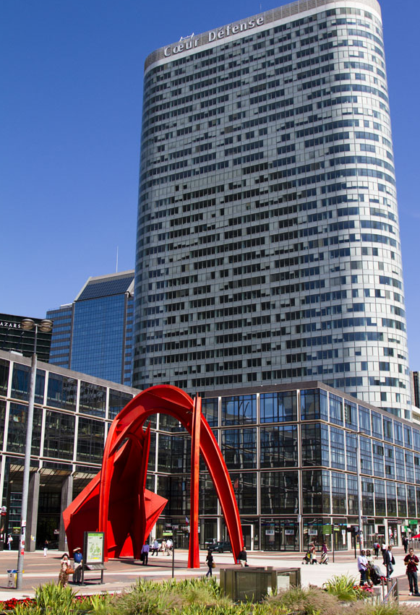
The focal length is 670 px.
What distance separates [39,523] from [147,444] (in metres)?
36.5

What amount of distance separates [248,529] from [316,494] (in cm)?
976

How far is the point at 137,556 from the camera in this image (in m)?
42.2

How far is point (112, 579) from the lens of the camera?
1210 inches

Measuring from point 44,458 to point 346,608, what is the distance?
53628 mm

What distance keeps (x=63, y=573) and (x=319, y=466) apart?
5287cm

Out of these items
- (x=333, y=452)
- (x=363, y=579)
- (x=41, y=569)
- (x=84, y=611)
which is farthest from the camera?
(x=333, y=452)

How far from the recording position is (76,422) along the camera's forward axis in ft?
234

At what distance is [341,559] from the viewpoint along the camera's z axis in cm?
5798

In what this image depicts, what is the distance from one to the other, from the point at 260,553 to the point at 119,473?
35969 millimetres

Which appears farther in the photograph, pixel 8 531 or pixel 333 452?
pixel 333 452

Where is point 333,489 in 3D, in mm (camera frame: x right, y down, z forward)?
(14135, 20830, 77201)

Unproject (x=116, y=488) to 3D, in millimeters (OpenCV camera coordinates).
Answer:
(-5727, 11071, 41423)

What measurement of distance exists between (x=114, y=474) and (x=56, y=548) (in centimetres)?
3040

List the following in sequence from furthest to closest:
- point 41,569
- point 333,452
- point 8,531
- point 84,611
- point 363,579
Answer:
point 333,452, point 8,531, point 41,569, point 363,579, point 84,611

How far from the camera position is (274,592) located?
778 inches

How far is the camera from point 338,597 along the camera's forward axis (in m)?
20.0

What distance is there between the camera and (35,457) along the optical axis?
6557 cm

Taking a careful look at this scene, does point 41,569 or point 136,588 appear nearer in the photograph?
point 136,588

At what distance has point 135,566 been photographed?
4057 cm

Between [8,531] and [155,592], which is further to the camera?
[8,531]

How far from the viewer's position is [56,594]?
1793 cm

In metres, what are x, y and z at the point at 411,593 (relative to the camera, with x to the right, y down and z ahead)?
(7.55, 10.71, 25.34)
